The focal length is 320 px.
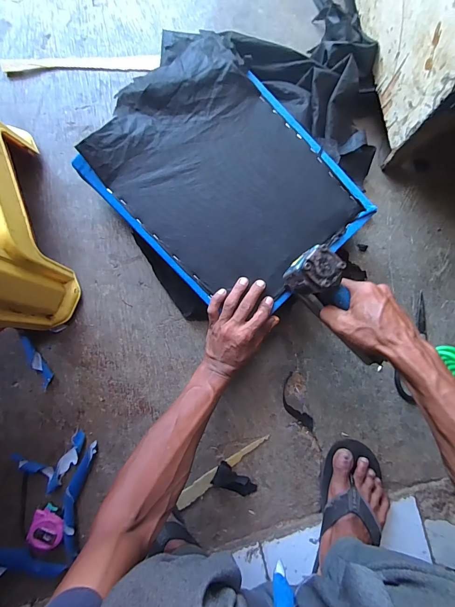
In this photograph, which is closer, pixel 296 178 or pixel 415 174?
pixel 296 178

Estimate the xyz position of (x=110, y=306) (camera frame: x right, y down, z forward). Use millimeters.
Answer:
(-209, 5, 574)

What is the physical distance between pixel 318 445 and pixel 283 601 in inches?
10.42

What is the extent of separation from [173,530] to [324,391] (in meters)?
0.345

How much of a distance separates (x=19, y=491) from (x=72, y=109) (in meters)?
0.673

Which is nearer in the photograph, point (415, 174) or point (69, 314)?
point (69, 314)

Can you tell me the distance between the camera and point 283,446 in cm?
58.0

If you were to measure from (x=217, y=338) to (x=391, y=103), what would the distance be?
1.634ft

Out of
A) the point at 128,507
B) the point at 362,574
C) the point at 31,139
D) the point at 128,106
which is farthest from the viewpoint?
the point at 31,139

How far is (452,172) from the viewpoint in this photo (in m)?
0.625

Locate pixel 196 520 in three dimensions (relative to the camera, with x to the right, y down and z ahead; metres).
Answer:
(-0.055, 0.376, 0.559)

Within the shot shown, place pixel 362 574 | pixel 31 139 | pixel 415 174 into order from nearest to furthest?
pixel 362 574 → pixel 31 139 → pixel 415 174

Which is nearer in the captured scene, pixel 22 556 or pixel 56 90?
pixel 22 556

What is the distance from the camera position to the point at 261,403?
0.582 meters

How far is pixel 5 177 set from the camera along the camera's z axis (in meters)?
0.439

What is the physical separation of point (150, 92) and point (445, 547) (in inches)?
35.27

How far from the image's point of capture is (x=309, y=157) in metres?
0.526

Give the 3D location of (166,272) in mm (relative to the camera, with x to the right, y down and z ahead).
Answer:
(-108, -54, 566)

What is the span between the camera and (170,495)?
382 millimetres

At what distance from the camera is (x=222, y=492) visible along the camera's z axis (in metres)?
0.568

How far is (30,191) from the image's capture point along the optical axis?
1.887ft

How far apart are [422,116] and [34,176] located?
2.137 ft

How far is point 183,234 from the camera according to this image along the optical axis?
0.517 metres
